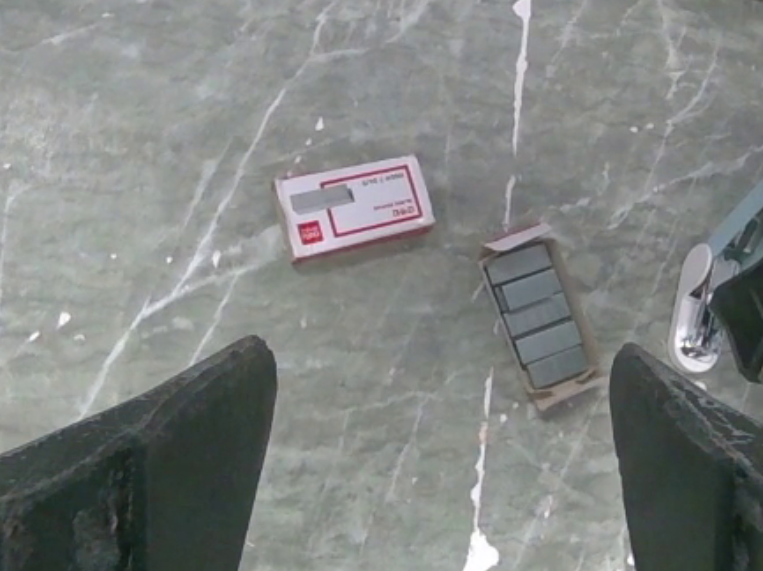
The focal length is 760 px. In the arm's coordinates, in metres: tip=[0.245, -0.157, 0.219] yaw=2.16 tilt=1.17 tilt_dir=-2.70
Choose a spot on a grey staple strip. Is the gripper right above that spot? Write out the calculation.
Grey staple strip: at (552, 369)
Going straight down, the gripper lands at: (305, 416)
Error right in the picture ≈ 0.119 m
Error up in the picture ≈ 0.027 m
Picture right, in the arm's axes = (cos(yaw), sin(yaw)) = (cos(2.16), sin(2.16)) = (-0.556, 0.831)
Picture up, in the arm's axes = (-sin(yaw), cos(yaw)) = (-0.831, -0.556)
Move = error right · picture right + error up · picture up = 0.119 · (-0.556, 0.831) + 0.027 · (-0.831, -0.556) = (-0.089, 0.084) m
Target = tip + move = (0.245, -0.157) + (-0.089, 0.084) = (0.156, -0.073) m
Distance to move = √((-0.089)² + 0.084²) = 0.122 m
Lined up (within 0.02 m)? 0.122 ≥ 0.02, so no
